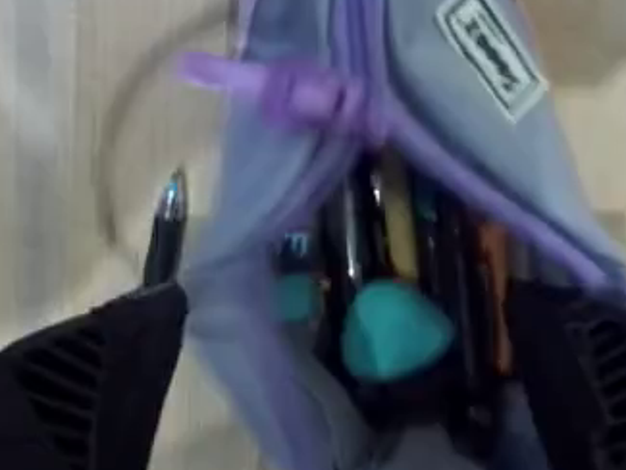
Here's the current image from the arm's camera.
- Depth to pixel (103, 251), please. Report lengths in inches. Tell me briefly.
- It's 11.7 inches away.
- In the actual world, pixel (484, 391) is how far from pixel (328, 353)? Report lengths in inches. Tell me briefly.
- That's roughly 2.3 inches.
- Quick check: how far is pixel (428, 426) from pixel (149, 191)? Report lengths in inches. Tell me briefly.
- roughly 5.6 inches
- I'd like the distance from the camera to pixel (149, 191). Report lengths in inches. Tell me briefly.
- It's 11.2 inches away.
